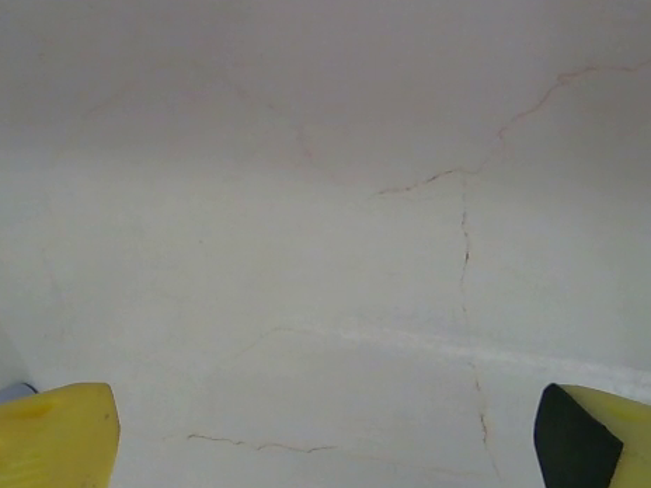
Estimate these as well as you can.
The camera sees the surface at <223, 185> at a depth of 265mm.
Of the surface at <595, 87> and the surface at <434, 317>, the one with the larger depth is the surface at <434, 317>.
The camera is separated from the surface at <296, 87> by 235mm.
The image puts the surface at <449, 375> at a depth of 240mm.
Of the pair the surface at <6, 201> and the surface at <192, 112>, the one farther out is the surface at <6, 201>.
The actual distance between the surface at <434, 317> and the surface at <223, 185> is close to 116mm.
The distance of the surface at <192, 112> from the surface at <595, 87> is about 174mm.
